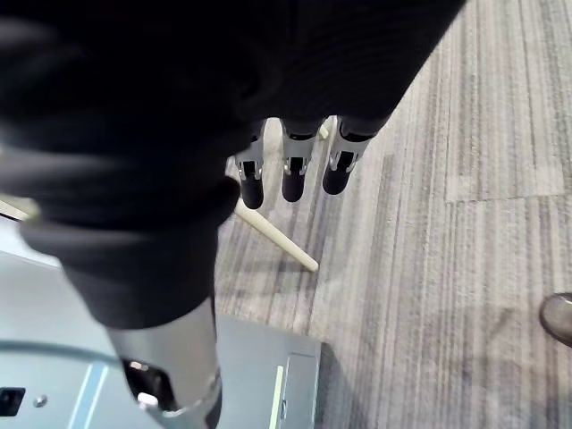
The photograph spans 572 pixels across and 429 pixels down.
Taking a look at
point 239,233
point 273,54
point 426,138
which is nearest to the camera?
point 273,54

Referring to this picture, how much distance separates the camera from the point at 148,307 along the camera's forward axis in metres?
0.07

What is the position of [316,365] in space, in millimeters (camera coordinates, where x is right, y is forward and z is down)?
(61, 442, 229)

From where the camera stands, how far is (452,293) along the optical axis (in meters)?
0.40

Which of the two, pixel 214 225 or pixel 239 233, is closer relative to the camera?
pixel 214 225

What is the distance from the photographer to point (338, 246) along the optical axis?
0.55 m

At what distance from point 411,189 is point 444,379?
0.30m

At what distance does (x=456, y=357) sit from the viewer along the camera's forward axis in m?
0.37

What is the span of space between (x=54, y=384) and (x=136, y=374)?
163 mm

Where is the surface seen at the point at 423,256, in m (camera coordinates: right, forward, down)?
(0.236, 0.444, 0.051)

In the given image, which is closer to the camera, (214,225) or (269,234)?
(214,225)

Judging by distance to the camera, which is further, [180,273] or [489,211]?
[489,211]

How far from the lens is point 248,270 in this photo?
2.205ft

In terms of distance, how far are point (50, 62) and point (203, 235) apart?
0.127 feet

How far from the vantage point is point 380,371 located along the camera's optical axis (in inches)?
16.57

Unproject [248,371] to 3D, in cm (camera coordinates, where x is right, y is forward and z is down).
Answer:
(-3.6, 32.4, 17.4)

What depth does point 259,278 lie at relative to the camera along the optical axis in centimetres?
64.0

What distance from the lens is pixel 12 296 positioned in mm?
180

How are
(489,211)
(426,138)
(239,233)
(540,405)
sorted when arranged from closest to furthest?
(540,405) < (489,211) < (426,138) < (239,233)

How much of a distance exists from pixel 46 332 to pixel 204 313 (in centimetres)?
17.1

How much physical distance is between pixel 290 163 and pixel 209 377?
109 millimetres

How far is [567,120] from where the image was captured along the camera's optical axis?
1.290ft

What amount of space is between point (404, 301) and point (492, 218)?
18.2 centimetres
